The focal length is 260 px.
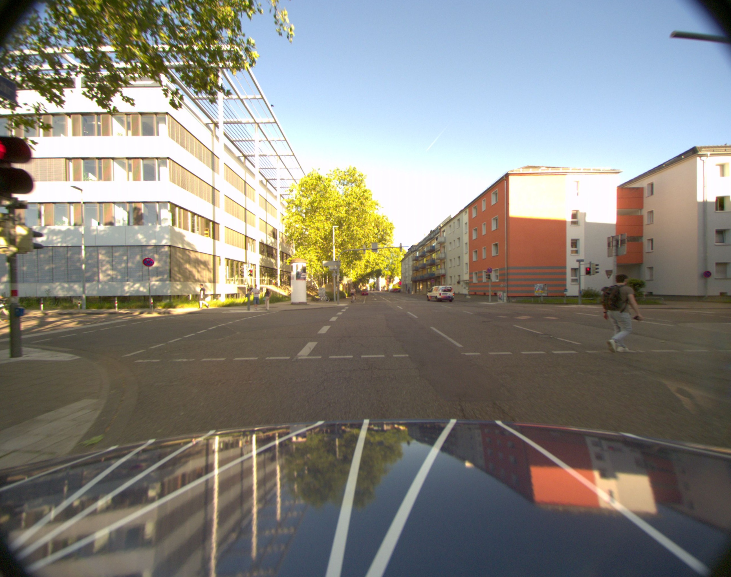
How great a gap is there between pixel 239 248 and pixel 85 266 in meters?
16.0

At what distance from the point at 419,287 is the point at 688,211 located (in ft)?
167

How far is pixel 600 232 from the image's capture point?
2420 cm

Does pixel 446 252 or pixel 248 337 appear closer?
pixel 248 337

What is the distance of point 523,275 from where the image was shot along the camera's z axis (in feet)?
79.9

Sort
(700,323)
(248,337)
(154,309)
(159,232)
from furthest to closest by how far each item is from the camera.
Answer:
(159,232)
(154,309)
(700,323)
(248,337)

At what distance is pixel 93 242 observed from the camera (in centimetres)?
2162

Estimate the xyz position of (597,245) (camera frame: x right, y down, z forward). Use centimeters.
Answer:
(2174, -433, 2420)

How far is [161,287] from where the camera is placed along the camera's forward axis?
2174 cm

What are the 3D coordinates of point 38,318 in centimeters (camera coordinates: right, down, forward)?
(-1847, 153, 1443)

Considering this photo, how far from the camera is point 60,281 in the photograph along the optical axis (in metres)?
21.8

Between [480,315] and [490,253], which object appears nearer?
[480,315]

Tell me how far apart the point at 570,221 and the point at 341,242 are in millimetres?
24342

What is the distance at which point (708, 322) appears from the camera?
38.1 ft

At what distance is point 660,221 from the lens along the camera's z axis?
24280 millimetres

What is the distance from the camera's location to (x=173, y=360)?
20.0 feet

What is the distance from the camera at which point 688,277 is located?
22029 mm

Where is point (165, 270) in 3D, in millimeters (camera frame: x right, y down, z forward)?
(-17111, -1775, 21870)

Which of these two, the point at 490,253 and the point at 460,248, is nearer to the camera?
the point at 490,253

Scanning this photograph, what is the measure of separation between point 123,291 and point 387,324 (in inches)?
950

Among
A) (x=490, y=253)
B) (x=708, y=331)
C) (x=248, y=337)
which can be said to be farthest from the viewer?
(x=490, y=253)

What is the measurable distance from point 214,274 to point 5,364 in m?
24.5

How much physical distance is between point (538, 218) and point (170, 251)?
109 ft
